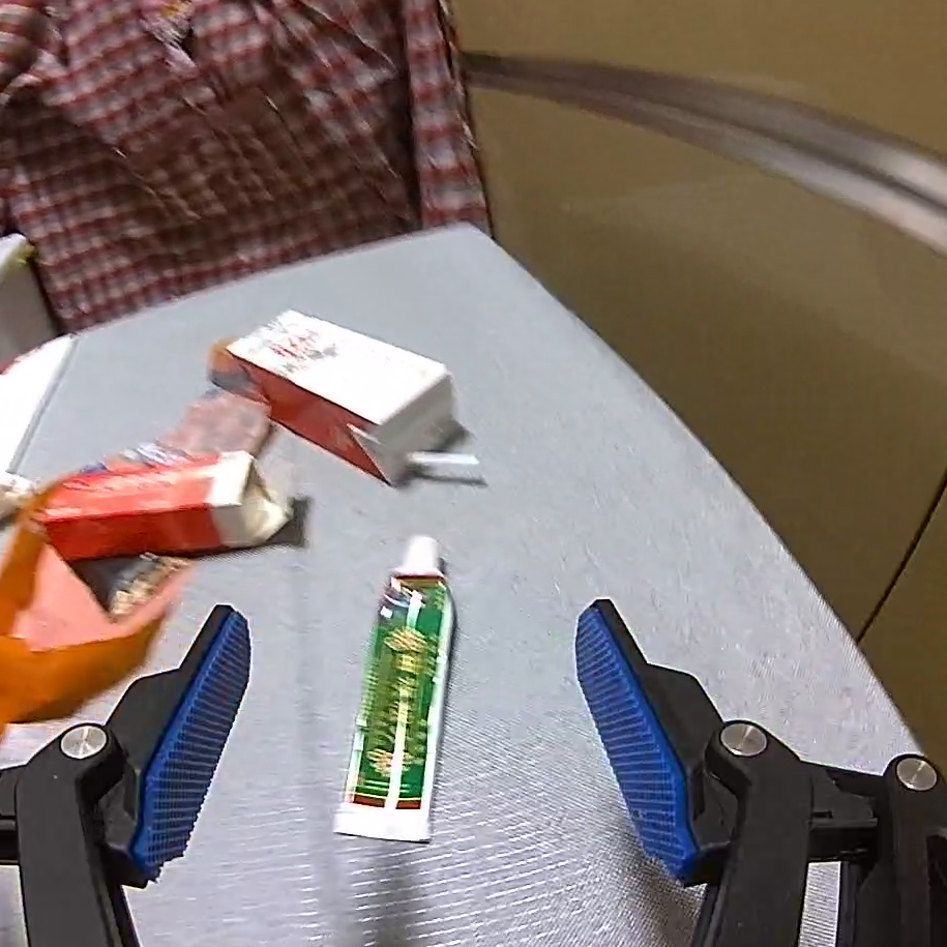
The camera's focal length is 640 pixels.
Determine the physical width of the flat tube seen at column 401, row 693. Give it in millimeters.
29
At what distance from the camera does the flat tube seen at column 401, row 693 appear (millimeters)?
208
